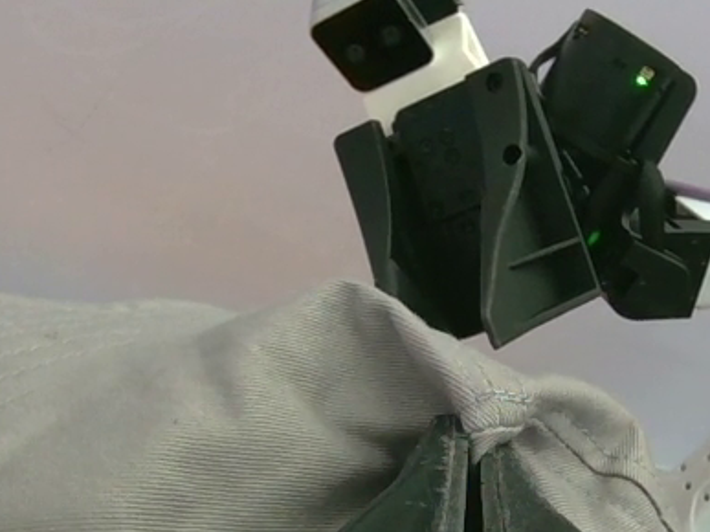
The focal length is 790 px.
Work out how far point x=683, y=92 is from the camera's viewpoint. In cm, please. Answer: I'd estimate 37.6 cm.
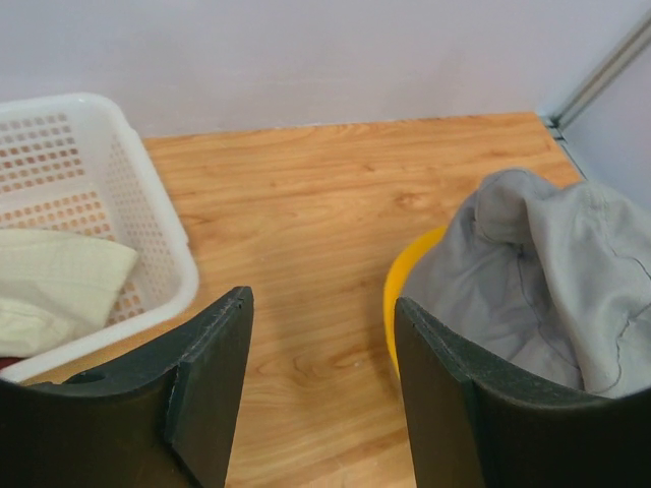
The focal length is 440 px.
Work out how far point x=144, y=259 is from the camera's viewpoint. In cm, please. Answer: I'd estimate 45.2 cm.
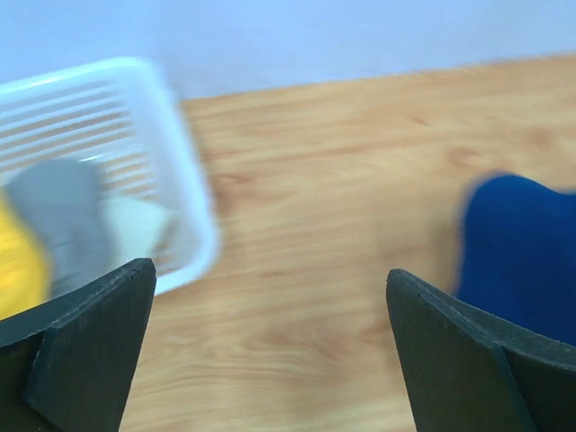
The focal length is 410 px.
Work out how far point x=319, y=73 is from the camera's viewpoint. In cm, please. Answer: I'd estimate 55.5 cm.
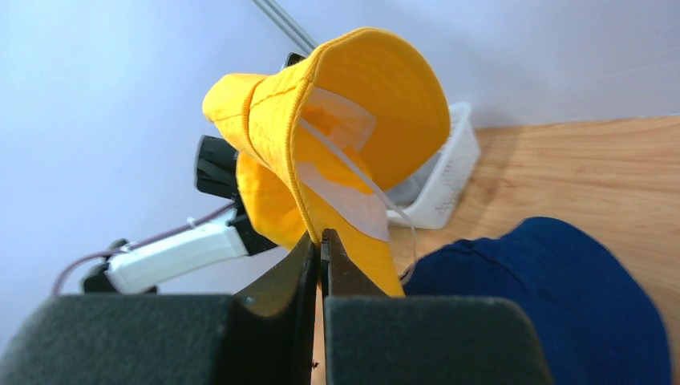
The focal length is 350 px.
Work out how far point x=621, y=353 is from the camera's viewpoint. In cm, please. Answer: I'd estimate 22.7 cm.
